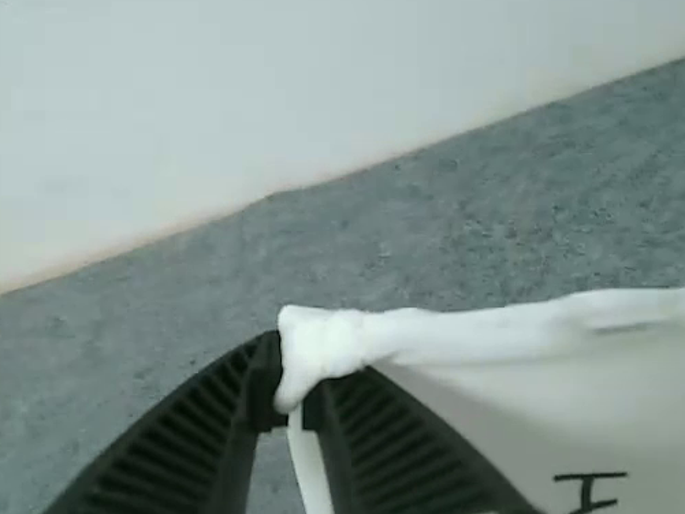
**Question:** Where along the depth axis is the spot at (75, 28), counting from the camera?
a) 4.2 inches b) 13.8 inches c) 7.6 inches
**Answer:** b)

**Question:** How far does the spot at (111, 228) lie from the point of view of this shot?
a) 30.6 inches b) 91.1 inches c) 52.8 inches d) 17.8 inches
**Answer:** d)

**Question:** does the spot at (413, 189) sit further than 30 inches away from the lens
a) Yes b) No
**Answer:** b)

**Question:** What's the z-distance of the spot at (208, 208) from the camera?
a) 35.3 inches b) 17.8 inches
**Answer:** b)

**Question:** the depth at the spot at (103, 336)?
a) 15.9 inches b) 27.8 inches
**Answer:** a)

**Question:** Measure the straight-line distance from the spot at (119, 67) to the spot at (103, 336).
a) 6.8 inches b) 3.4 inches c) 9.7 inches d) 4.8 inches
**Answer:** a)

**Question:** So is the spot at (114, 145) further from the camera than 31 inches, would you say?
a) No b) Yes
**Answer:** a)

